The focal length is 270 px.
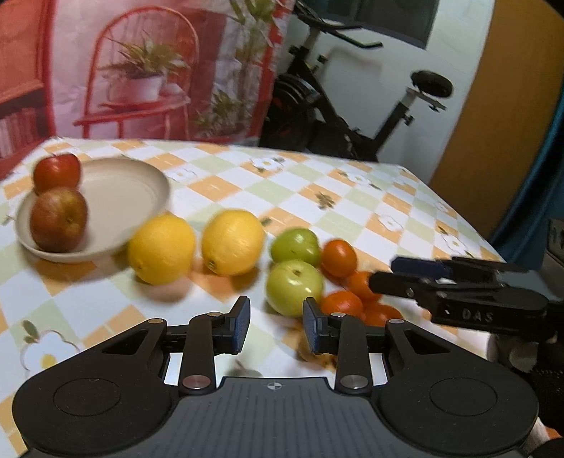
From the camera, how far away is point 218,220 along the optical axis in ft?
0.733

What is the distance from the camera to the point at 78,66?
46.8 centimetres

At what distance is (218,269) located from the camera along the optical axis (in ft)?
0.697

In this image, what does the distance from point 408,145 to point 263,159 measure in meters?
1.213

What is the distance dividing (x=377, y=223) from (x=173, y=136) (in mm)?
855

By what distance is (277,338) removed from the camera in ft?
0.663

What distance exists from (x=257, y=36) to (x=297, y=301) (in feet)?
3.911

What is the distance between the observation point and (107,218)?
0.822ft

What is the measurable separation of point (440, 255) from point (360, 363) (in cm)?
36.7

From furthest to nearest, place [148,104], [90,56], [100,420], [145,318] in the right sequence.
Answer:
1. [148,104]
2. [90,56]
3. [145,318]
4. [100,420]

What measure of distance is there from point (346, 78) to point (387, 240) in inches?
54.15

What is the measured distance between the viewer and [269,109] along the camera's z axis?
138.4cm

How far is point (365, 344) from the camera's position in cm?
7.8

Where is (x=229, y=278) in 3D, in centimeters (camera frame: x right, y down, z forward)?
(-4.8, 4.5, 23.9)

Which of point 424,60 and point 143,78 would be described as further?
point 424,60

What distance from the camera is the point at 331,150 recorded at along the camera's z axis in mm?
1344

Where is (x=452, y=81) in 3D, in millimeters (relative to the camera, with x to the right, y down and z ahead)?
(913, -793, 1057)

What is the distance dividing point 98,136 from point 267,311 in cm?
79.6

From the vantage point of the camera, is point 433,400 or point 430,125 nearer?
point 433,400

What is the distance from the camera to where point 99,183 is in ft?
0.954

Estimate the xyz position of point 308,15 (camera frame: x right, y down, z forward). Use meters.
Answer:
(0.123, -0.961, 0.923)

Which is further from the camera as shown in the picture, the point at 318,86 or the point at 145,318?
the point at 318,86

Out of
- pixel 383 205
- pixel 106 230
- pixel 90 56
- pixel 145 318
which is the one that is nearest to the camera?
pixel 145 318
